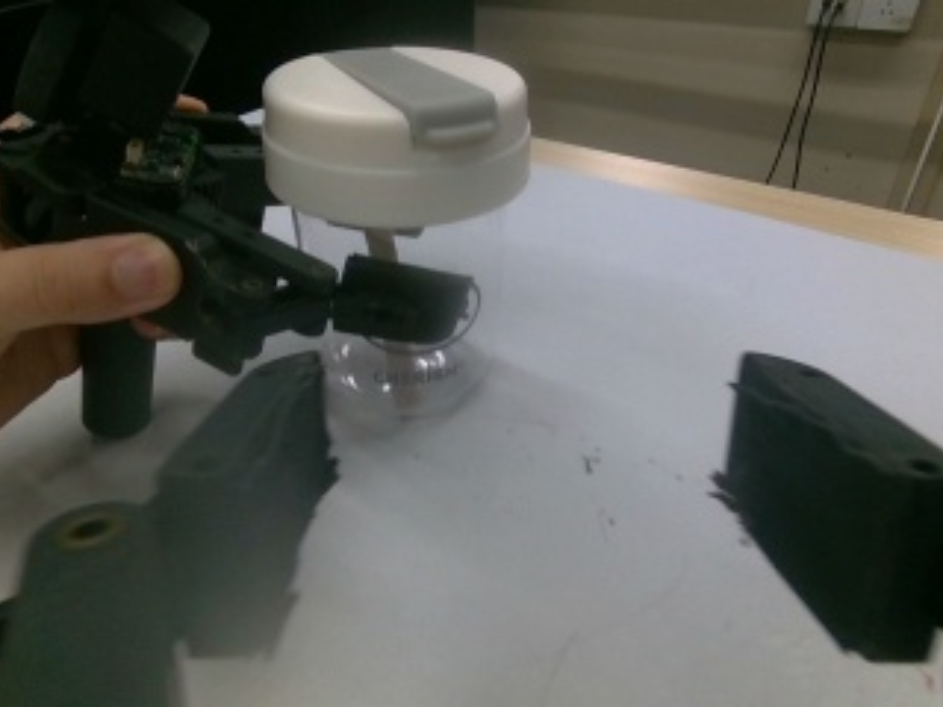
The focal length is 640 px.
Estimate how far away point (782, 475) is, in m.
0.084
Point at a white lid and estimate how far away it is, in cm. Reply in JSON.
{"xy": [396, 139], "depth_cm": 16.0}
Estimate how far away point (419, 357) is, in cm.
21.8
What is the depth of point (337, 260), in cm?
18.6
